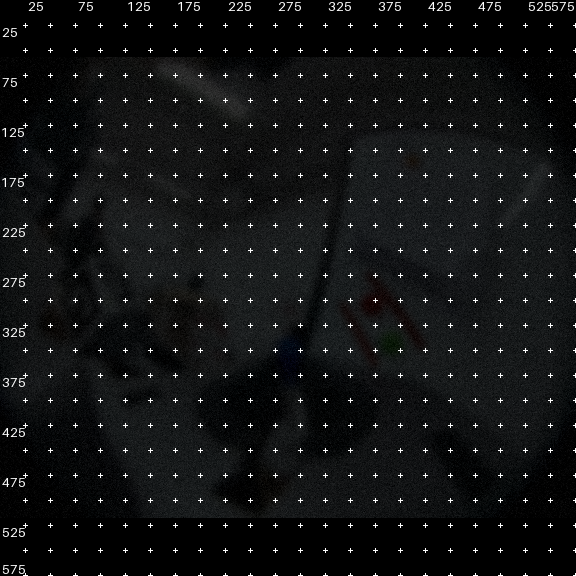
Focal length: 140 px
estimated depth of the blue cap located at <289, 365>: 10.0 cm
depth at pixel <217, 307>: 231.5 cm
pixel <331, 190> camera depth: 147.6 cm
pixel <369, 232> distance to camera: 18.4 cm
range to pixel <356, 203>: 21.8 cm
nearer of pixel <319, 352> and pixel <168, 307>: Pixel <319, 352>
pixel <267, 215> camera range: 222.3 cm
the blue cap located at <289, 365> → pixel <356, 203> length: 27.8 cm
